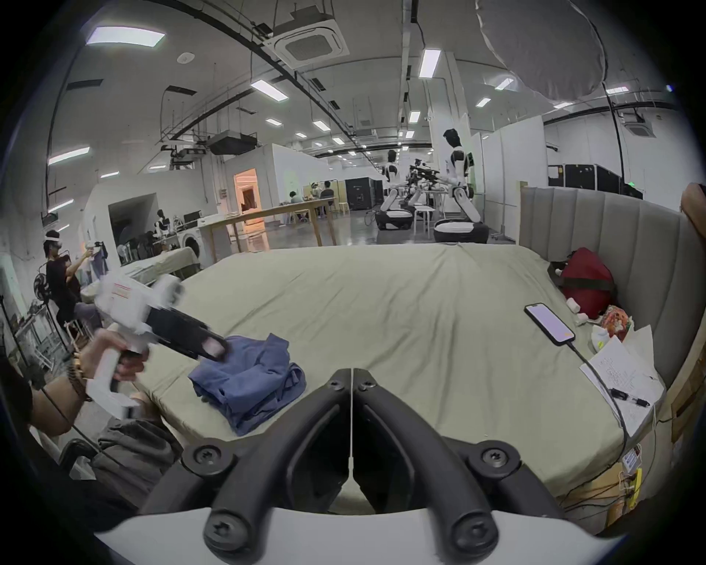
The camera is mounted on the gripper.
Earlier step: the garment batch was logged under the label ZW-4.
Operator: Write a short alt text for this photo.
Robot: A gripper's view of a bed with a crumpled blue cloth and a phone on it, in a large white workspace with robots in the background.
Operator: In terms of depth, which comes first from the camera: the spot at pixel [445, 358] or the bunched blue shirt at [248, 379]?
Robot: bunched blue shirt at [248, 379]
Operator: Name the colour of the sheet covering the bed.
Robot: The sheet is a pale green.
Operator: Check whether the distance from the camera to the spot at pixel [229, 317] exceeds 140 cm. Reply YES or NO.
Robot: NO
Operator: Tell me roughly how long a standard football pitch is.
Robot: A standard football pitch is roughly 105 metres long.
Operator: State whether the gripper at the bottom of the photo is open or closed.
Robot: It looks closed.
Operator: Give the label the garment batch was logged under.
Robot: The garment batch was logged under the label ZW-4.
